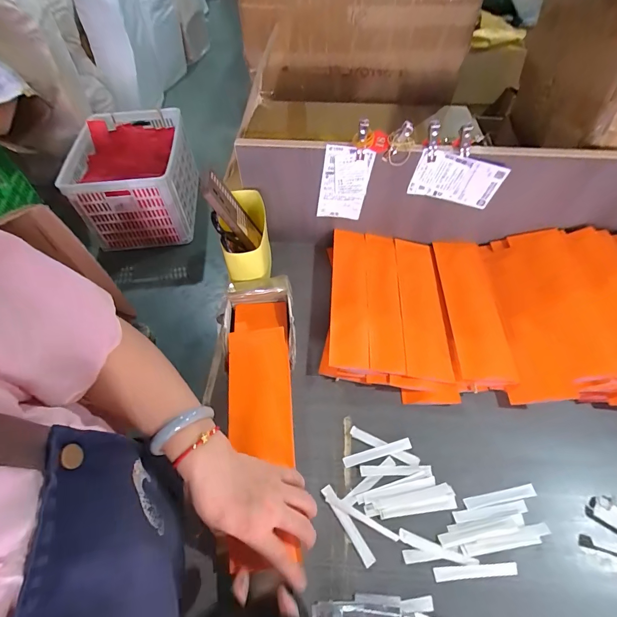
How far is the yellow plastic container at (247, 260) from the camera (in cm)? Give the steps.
Opposite edges: (238, 190), (250, 281)
Real size ≈ 15.2 cm
Apparent size = √((250 - 238)² + (281 - 190)²) = 92 px
Focal length ≈ 340 px
Distance from the camera = focal length · real size / apparent size = 340 · 15.2 / 92 = 56.2 cm
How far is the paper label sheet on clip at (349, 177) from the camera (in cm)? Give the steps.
Opposite edges: (351, 146), (340, 218)
Real size ≈ 12.0 cm
Apparent size = √((351 - 340)² + (218 - 146)²) = 73 px
Distance from the camera = focal length · real size / apparent size = 340 · 12.0 / 73 = 55.9 cm
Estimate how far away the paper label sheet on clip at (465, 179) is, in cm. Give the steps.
Opposite edges: (415, 169), (499, 186)
Real size ≈ 13.5 cm
Apparent size = √((499 - 415)² + (186 - 169)²) = 86 px
Distance from the camera = focal length · real size / apparent size = 340 · 13.5 / 86 = 53.4 cm
